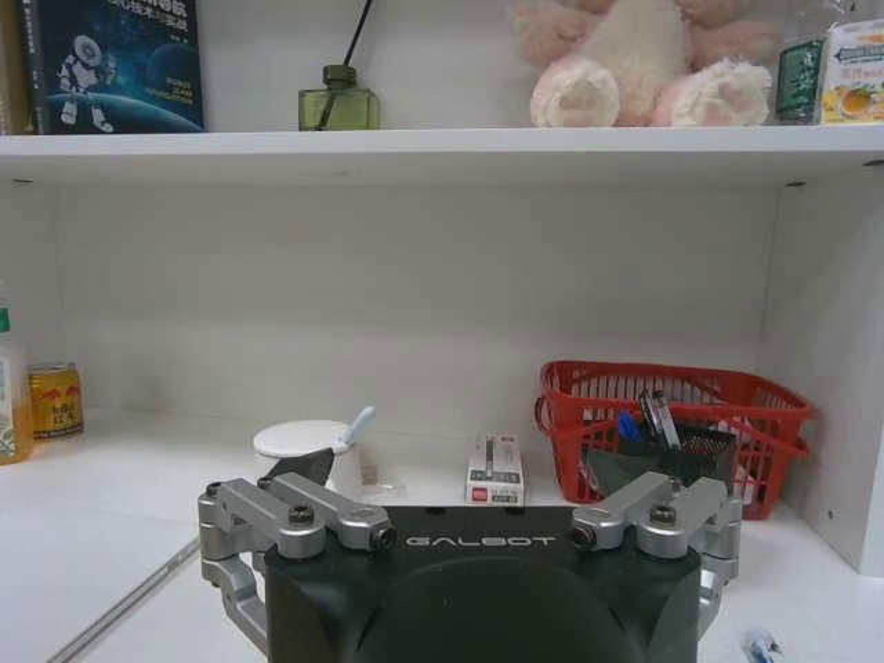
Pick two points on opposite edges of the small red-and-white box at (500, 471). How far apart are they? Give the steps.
Physical size: about 5.7 cm
Opposite edges: (467, 471), (522, 471)
Size in pixels = 522 - 467 = 55 px
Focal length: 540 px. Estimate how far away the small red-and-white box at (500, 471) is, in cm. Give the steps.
Depth = focal length * physical size / size in pixels = 540 * 5.7 / 55 = 56.0 cm
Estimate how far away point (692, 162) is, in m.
0.447
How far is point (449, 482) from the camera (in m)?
0.584
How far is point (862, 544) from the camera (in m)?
0.428
